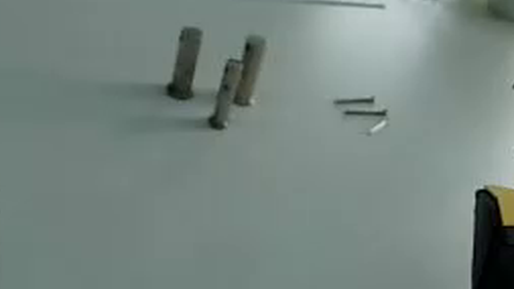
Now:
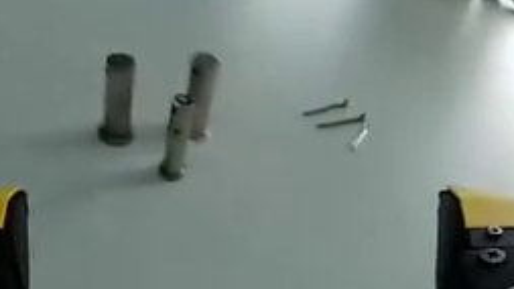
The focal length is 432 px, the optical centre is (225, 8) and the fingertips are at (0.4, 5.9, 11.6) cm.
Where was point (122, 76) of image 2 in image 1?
[192, 44]
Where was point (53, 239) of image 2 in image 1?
[110, 166]
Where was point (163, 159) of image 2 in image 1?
[213, 113]
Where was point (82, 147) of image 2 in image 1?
[150, 97]
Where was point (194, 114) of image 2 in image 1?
[241, 80]
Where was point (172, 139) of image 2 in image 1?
[221, 95]
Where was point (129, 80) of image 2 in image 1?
[196, 49]
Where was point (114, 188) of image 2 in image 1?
[171, 129]
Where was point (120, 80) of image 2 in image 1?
[190, 47]
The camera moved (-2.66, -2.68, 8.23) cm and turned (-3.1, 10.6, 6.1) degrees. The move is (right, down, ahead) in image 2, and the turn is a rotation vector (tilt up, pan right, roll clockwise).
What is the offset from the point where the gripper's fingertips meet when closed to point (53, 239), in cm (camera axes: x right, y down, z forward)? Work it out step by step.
In image 1: (110, 166)
Lens distortion: too large to triangulate
Estimated depth: about 20.4 cm
Right of the camera: about -9.7 cm
Down from the camera: about 13.0 cm
Offset = (right, down, depth) - fingertips = (-9.7, 13.0, 20.4) - (0.4, 5.9, 11.6) = (-10.1, 7.1, 8.8) cm
Between the fingers? no
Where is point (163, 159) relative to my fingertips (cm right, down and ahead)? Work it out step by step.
In image 1: (213, 113)
Lens distortion: too large to triangulate
Estimated depth: about 27.0 cm
Right of the camera: about -4.1 cm
Down from the camera: about 10.0 cm
Offset = (right, down, depth) - fingertips = (-4.1, 10.0, 27.0) - (0.4, 5.9, 11.6) = (-4.5, 4.1, 15.4) cm
Between the fingers? no
